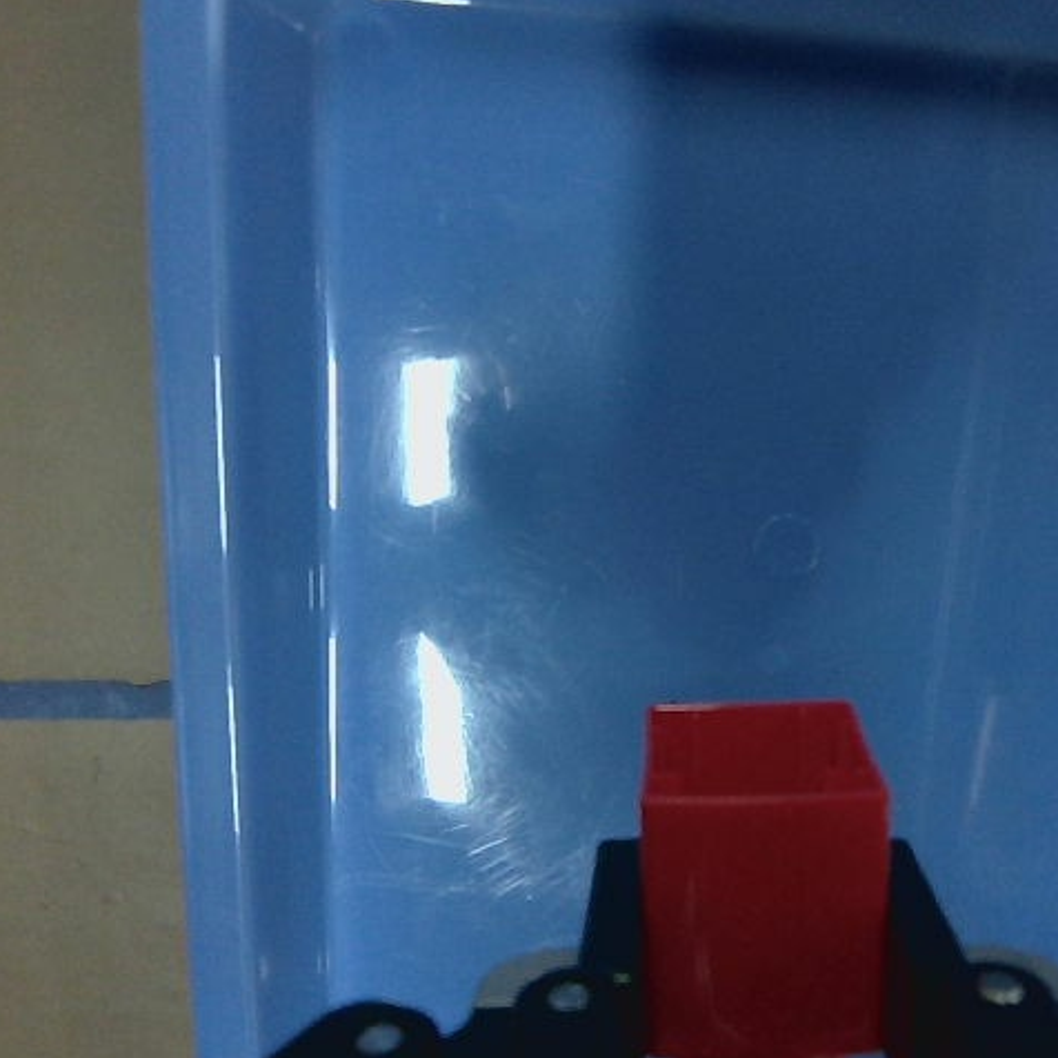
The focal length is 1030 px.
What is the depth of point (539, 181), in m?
0.217
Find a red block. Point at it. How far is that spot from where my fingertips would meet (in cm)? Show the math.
Where the fingertips would meet: at (752, 901), depth ~ 16.0 cm
Red block: at (763, 796), depth ~ 12.9 cm
Ahead = object depth - fingertip depth = 12.9 - 16.0 = -3.1 cm
Right of the fingertips ~ -0.1 cm
Down from the fingertips ~ -2.5 cm
Total distance = sqrt(ahead**2 + right**2 + down**2) = sqrt((-3.1)**2 + (-0.1)**2 + (-2.5)**2) = 4.0 cm
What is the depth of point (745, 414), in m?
0.237
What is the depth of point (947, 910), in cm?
28.0
